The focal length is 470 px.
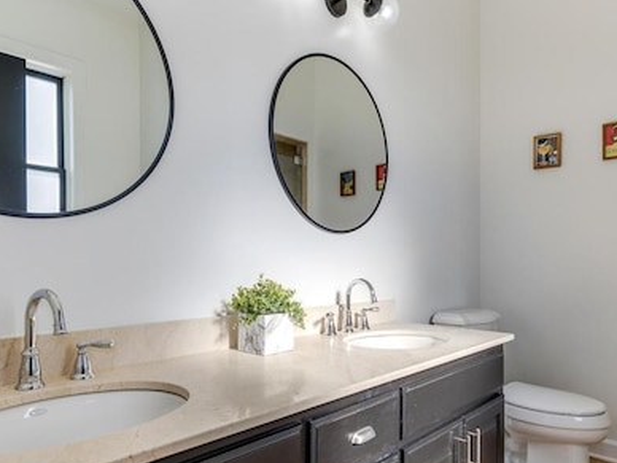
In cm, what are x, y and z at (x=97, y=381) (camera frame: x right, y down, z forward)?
(-49, 36, 110)

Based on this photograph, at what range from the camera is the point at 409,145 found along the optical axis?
235 cm

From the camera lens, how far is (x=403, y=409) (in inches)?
49.7

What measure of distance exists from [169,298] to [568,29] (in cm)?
255

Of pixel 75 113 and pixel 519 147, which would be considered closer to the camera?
pixel 75 113

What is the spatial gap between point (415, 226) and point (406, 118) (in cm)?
54

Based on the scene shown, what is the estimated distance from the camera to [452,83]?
2684 millimetres

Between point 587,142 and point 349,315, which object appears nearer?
point 349,315

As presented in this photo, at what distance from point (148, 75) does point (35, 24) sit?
0.28 metres

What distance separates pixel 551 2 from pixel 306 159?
1.89m

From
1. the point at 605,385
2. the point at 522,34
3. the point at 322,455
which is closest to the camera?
the point at 322,455

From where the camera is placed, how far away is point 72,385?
1.06m

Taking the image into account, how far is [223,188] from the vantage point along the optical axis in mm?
1535

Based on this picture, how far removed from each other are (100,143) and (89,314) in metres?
0.45

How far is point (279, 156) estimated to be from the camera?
1.72 metres

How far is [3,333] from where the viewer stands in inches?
42.2

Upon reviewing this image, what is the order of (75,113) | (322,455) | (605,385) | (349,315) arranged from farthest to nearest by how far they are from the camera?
1. (605,385)
2. (349,315)
3. (75,113)
4. (322,455)

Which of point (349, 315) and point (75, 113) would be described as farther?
point (349, 315)

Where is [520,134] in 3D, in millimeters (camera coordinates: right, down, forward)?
(1251, -561, 2733)

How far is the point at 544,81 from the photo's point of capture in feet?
8.70

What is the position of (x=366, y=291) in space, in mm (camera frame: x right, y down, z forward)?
(262, 273, 2046)

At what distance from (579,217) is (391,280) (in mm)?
1151

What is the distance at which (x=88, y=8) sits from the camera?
1.28 m
